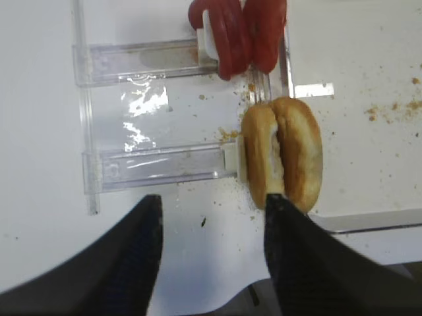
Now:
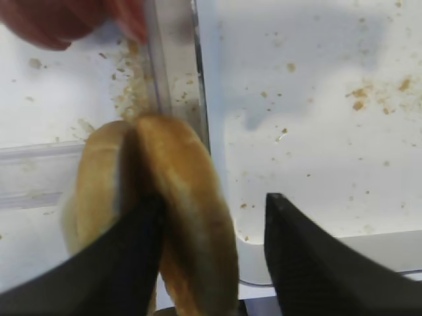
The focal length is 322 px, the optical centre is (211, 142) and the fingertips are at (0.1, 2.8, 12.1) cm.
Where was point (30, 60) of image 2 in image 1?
[199, 95]
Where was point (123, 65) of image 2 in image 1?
[244, 98]
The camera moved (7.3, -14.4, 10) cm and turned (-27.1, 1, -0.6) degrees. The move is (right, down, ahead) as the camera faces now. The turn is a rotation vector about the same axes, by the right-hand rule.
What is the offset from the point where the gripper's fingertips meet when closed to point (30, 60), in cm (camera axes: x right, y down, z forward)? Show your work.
In image 1: (199, 95)
Lens distortion: small
Without the rotation = (199, 95) rotated by (27.1, -1, 0.6) degrees = (192, -87)
Shift in x = 192 − 30 = 162 px
Pixels from centre = 192 − 211 = -19 px
Depth = (focal length × move right − pixels from centre × move ahead) ÷ shift = (322 × 7.3 − (-19) × 10) ÷ 162 = (2350.6 − (-190)) ÷ 162 = 2540.6 ÷ 162 = 15.7 cm
Right of the camera = (x − centre x) × depth ÷ focal length = (30 − 211) × 15.7 ÷ 322 = -8.8 cm
Down from the camera = (y − centre y) × depth ÷ focal length = (60 − 142) × 15.7 ÷ 322 = -4.0 cm
From the fingertips = (right, down, depth) − fingertips = (-8.8, -4.0, 15.7) − (0.1, 2.8, 12.1) = (-8.9, -6.8, 3.6) cm
Would the fingertips close on that exact spot? no
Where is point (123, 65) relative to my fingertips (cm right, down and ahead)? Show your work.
In image 1: (244, 98)
Lens distortion: small
Without the rotation = (244, 98) rotated by (27.1, -1, 0.6) degrees = (246, -82)
Shift in y = -82 − 65 = -147 px
Pixels from centre = -82 − 142 = -224 px
Depth = (focal length × move down − pixels from centre × move ahead) ÷ shift = (322 × (-14.4) − (-224) × 10) ÷ (-147) = (-4636.8 − (-2240)) ÷ (-147) = -2396.8 ÷ (-147) = 16.3 cm
Right of the camera = (x − centre x) × depth ÷ focal length = (123 − 211) × 16.3 ÷ 322 = -4.5 cm
Down from the camera = (y − centre y) × depth ÷ focal length = (65 − 142) × 16.3 ÷ 322 = -3.9 cm
From the fingertips = (right, down, depth) − fingertips = (-4.5, -3.9, 16.3) − (0.1, 2.8, 12.1) = (-4.6, -6.7, 4.2) cm
Would the fingertips close on that exact spot? no
